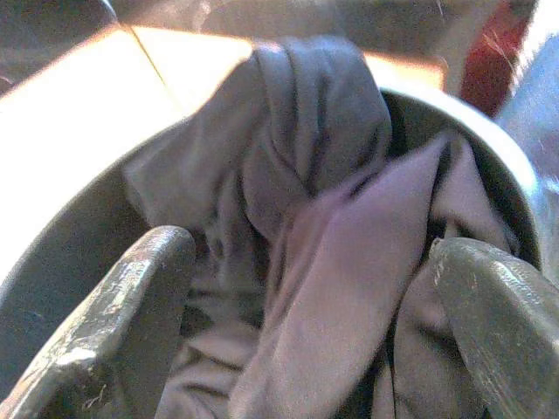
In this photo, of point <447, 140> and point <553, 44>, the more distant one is point <553, 44>.
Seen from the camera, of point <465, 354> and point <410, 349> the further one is point <410, 349>.
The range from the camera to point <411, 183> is 5.9 inches.
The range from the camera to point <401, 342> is 4.6 inches.
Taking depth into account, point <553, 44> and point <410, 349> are 15.6 inches apart.
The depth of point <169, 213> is 9.1 inches.
